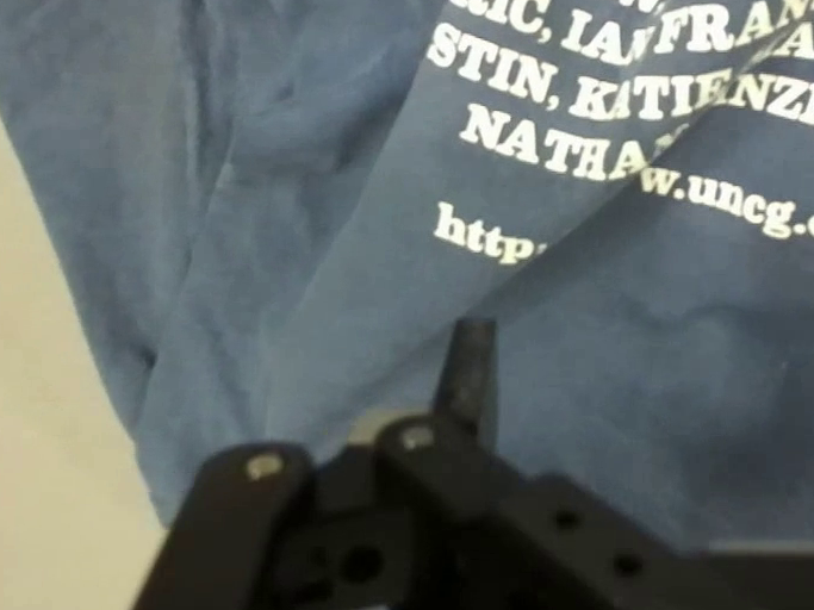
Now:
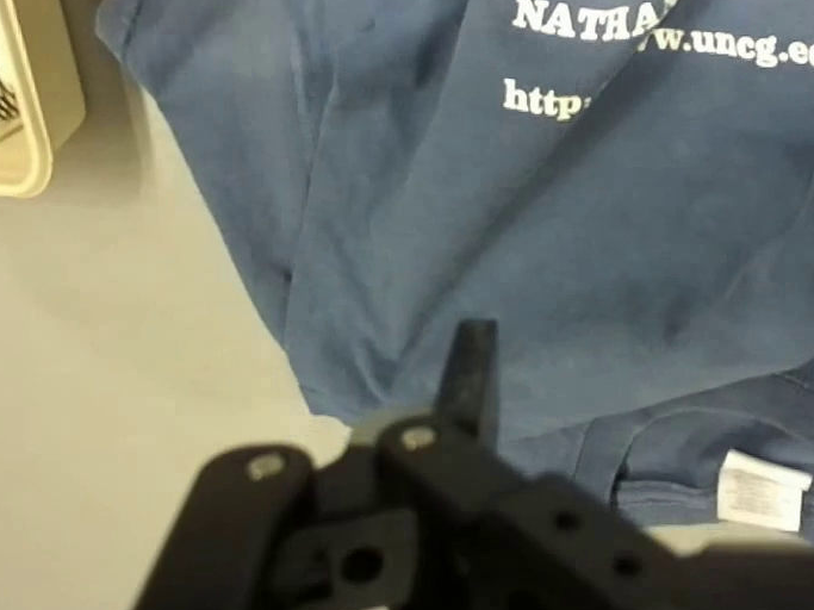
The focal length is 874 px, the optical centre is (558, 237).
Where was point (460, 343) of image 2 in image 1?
on the gripper
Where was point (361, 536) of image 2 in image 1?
on the gripper
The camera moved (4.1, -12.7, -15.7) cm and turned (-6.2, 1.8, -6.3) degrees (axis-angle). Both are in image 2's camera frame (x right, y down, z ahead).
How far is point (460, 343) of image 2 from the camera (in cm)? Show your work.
Match in image 1: it moves with the camera, so can't triangulate
Depth by eye ≈ 14.6 cm
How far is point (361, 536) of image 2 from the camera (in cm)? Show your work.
Match in image 1: it moves with the camera, so can't triangulate
Depth by eye ≈ 11.3 cm
